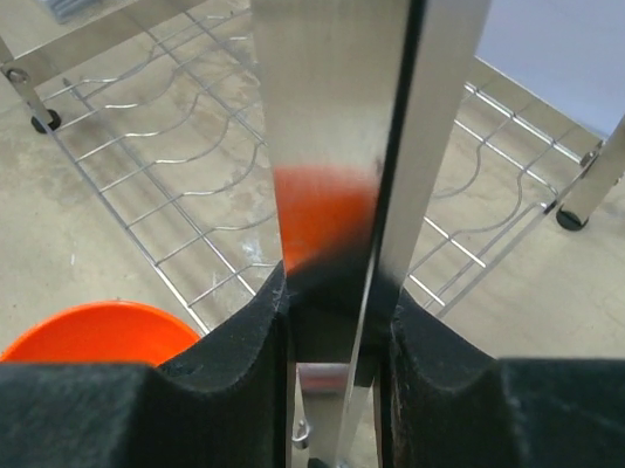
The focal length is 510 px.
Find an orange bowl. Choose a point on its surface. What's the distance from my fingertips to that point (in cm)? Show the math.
Where the fingertips would meet: at (336, 272), depth ≈ 15.0 cm
Orange bowl: at (103, 331), depth ≈ 24.5 cm
Forward = object depth − fingertip depth = 24.5 − 15.0 = 9.5 cm
Right of the fingertips ≈ -11.4 cm
Down from the fingertips ≈ 3.9 cm
Total distance = √(forward² + right² + down²) = √(9.5² + (-11.4)² + 3.9²) = 15.3 cm
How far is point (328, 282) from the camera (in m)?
0.09
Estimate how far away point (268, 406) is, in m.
0.08
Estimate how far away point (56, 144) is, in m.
0.45
